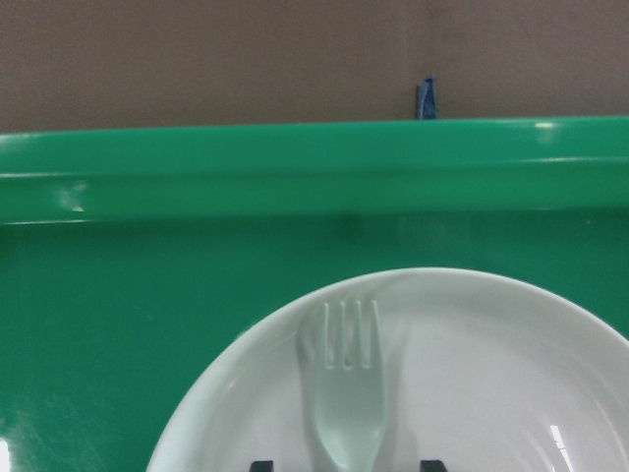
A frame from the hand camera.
How far do you reckon pixel column 175, row 375 is from pixel column 381, row 172, in centimeters?
10.2 cm
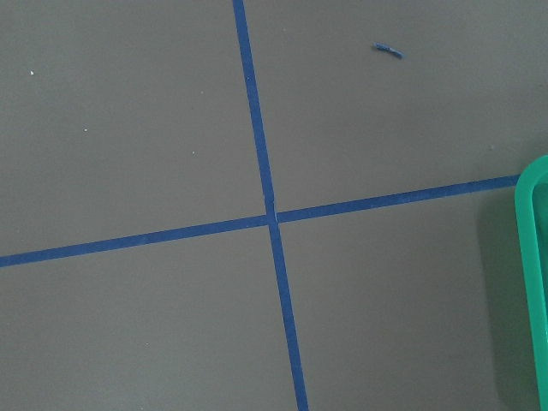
How far do you reckon pixel column 311, row 122 is from pixel column 467, row 142, in centimeters?
14.4 cm
